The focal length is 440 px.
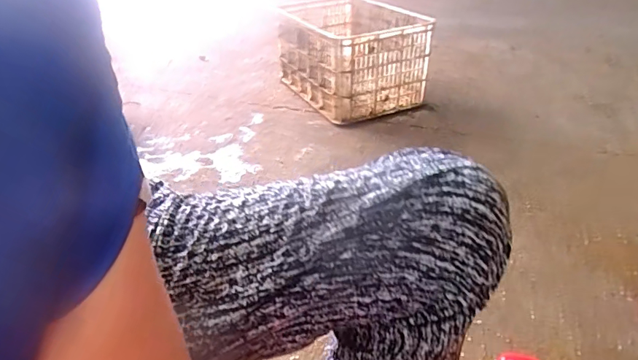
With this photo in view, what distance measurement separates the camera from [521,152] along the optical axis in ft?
4.755

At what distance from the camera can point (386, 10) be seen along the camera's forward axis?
145.1 cm

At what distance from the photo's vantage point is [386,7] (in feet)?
4.746

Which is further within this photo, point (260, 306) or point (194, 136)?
point (194, 136)

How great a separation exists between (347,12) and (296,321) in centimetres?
139.4

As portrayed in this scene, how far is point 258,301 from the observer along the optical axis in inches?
13.11

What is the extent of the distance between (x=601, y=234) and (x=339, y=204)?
664 millimetres

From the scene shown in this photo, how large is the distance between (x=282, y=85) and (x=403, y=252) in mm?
1342

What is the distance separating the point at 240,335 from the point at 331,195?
0.425ft

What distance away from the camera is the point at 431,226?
33.5 cm

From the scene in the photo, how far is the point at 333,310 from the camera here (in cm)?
35.4

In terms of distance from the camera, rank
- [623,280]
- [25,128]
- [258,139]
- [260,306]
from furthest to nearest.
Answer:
[258,139], [623,280], [260,306], [25,128]

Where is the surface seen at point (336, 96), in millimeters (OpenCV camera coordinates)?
(52, -251, 1327)

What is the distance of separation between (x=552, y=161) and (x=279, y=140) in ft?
2.796

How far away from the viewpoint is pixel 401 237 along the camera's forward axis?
336mm

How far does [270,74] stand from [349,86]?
0.552 m

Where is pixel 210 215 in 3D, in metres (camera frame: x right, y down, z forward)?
(-0.091, 0.029, 0.363)

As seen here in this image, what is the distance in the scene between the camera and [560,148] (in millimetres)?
1393

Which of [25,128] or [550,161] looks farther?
[550,161]

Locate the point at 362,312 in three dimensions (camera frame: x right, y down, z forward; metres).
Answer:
(0.034, 0.106, 0.358)

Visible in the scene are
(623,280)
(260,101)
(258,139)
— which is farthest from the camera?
(260,101)

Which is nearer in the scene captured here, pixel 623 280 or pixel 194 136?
pixel 623 280

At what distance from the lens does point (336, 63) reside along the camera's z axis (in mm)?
1242
